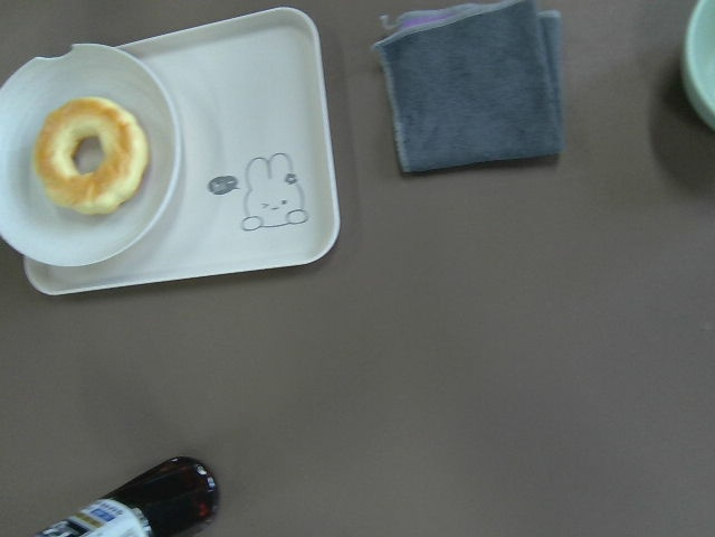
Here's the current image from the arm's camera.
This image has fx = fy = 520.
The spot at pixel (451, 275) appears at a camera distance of 40.4 cm.
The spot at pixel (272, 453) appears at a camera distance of 42.8 cm.
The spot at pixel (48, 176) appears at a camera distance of 44.9 cm.
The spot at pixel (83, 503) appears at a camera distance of 46.5 cm.
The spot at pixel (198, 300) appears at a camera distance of 45.2 cm.
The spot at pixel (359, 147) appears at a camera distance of 42.8 cm.
